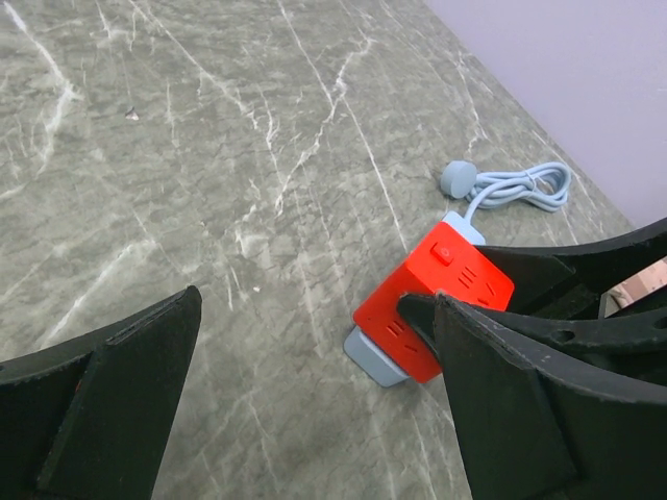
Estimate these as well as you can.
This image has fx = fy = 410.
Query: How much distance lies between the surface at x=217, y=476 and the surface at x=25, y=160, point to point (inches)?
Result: ~8 inches
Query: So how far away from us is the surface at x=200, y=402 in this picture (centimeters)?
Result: ~21 centimeters
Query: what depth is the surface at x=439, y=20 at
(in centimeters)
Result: ~71 centimeters
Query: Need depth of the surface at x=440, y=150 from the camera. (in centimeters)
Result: ~46 centimeters
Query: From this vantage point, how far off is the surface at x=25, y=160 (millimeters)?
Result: ~240 millimeters
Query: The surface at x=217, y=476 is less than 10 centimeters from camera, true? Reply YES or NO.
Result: NO
